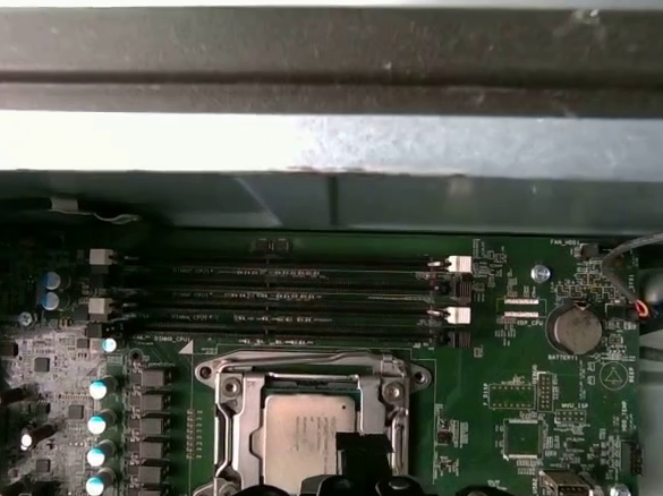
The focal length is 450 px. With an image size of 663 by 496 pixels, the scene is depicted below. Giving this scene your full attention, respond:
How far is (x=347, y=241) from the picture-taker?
198mm

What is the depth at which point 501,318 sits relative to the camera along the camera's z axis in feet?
0.641

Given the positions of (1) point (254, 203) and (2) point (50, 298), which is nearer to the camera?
(1) point (254, 203)

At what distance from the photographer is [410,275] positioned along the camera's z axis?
0.195 metres

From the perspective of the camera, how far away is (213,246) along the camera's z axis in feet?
0.654

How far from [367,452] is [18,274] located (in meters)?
0.175

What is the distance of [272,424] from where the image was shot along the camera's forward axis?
0.612 ft

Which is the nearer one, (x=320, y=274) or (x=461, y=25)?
(x=461, y=25)

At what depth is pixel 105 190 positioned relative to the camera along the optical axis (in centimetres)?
14.9

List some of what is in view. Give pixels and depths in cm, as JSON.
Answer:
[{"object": "cpu cover", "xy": [229, 410], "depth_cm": 19.0}]

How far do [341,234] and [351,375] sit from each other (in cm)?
6.0

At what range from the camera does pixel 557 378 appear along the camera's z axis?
193 mm

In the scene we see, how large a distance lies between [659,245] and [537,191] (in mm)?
136

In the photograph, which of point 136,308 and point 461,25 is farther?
point 136,308

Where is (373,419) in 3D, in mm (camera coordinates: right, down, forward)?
(18, 72, 185)

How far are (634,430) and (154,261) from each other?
224 millimetres

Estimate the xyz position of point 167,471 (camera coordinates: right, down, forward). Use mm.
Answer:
(-72, 98, 192)

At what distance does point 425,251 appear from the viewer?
0.645 feet
